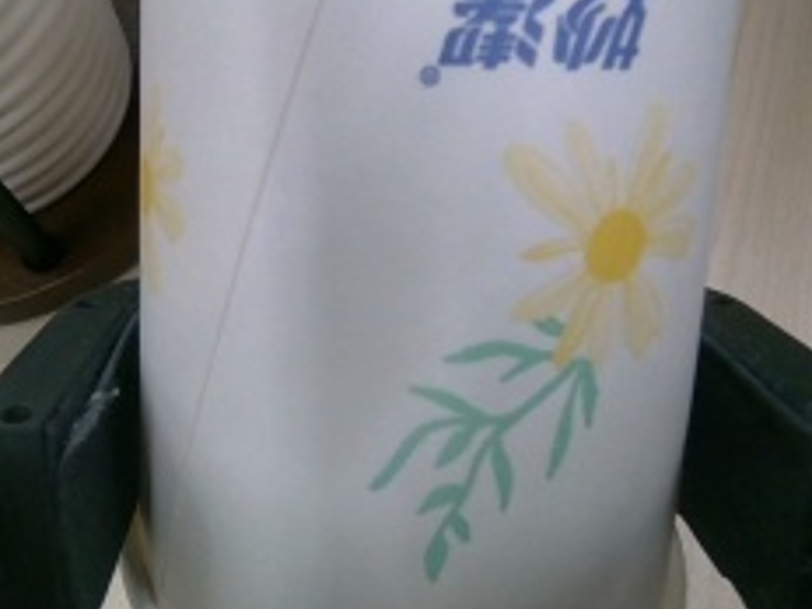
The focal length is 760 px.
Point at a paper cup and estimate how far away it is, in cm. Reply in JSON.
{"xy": [439, 29], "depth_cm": 4.7}
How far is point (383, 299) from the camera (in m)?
0.052
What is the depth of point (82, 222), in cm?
16.0
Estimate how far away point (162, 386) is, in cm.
6.6
